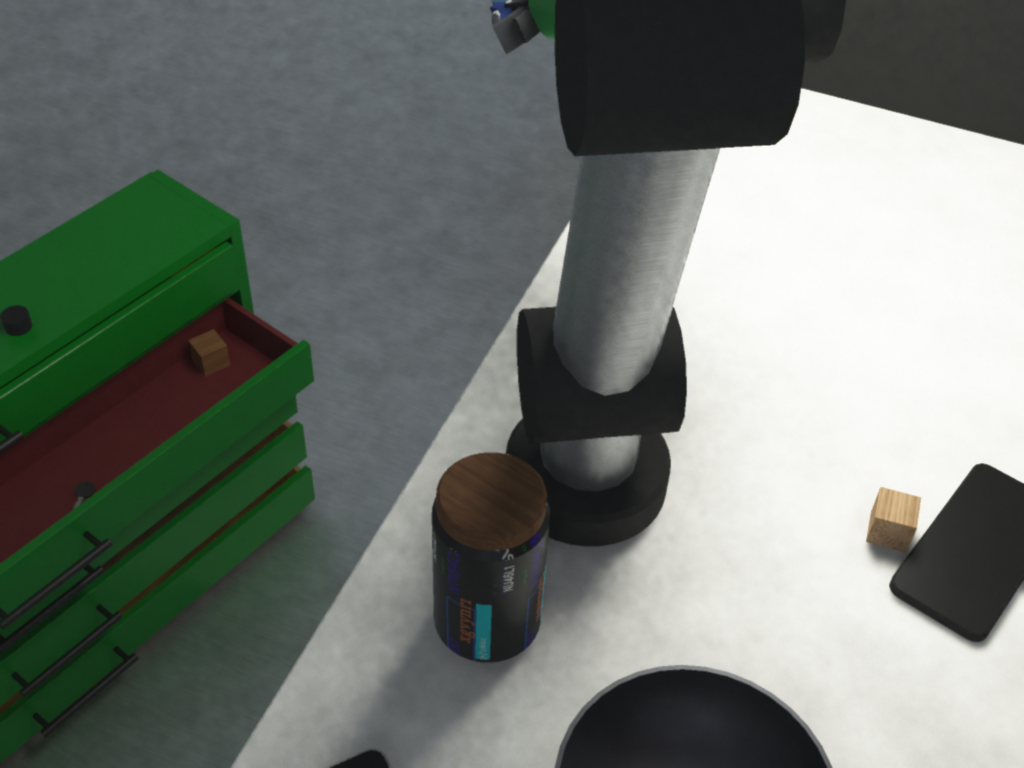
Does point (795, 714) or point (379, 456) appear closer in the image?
point (795, 714)

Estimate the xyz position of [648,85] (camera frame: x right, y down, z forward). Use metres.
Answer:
(0.060, -0.132, 0.573)

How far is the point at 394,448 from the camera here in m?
2.053

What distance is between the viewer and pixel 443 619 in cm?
83.1

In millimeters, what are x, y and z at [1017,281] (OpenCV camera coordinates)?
(437, -89, 1123)

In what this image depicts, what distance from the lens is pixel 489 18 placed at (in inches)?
115.24

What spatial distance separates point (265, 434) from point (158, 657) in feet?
1.112

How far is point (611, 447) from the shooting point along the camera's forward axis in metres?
0.874

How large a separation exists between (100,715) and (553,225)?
120.3cm

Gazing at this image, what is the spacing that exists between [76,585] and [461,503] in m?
0.959

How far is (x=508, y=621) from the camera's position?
31.95 inches

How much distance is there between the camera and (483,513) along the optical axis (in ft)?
2.494

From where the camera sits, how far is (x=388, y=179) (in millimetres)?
2518

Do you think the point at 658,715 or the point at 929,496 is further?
the point at 929,496

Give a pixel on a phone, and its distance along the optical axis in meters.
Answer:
(968, 555), 0.911 meters

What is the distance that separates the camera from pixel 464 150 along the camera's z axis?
2.589 metres

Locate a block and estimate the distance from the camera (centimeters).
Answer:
(893, 519), 90.4 centimeters

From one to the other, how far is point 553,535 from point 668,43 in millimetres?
429
